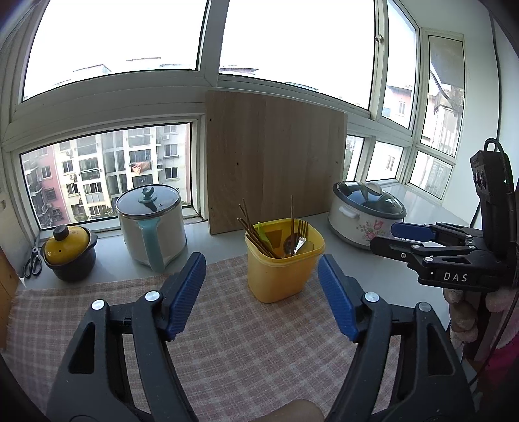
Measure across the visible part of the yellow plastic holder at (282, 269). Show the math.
Real span ≈ 17.0 cm
Edges: (283, 218), (288, 297)
Apparent span = √((288 - 283)² + (297 - 218)²) = 79 px
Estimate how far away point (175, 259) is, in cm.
46.3
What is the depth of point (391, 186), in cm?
127.8
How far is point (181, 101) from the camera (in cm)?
43.8
